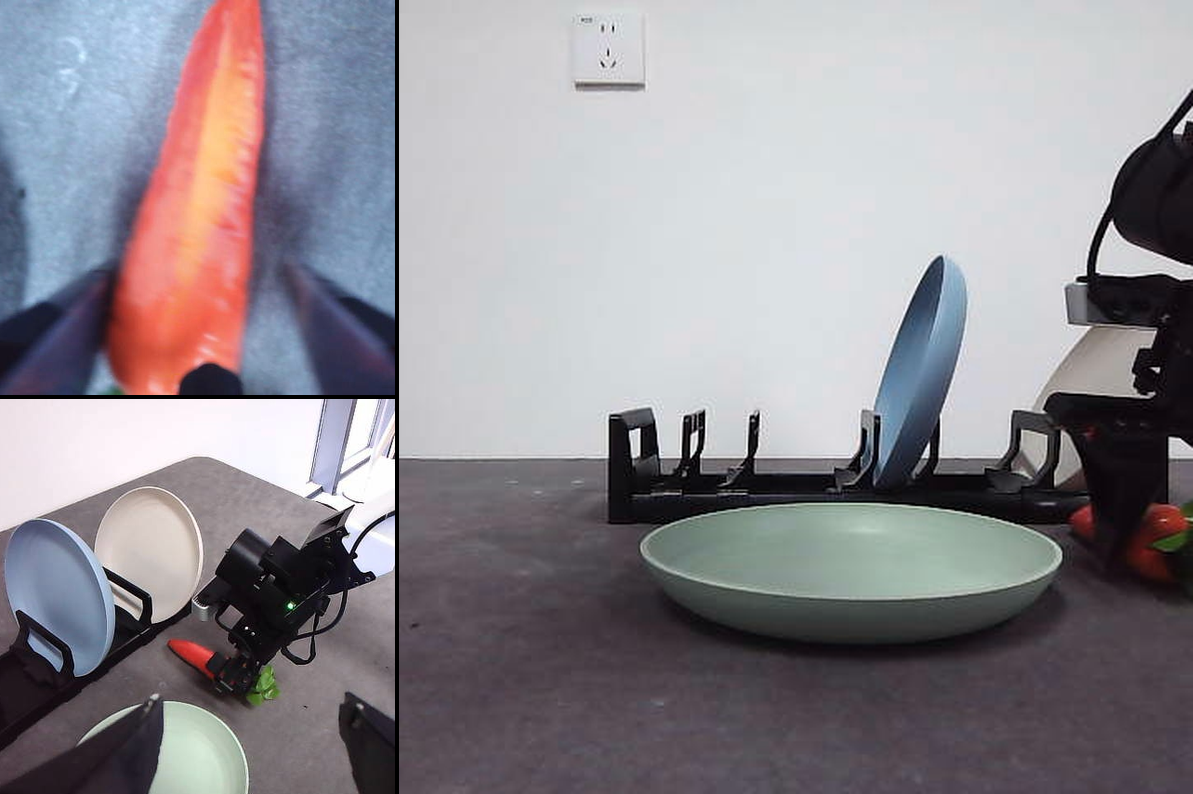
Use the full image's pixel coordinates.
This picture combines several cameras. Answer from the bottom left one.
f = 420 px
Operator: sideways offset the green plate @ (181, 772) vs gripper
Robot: Left by 8.2 centimetres
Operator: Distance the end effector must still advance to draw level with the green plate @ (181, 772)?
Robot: 28.1 centimetres
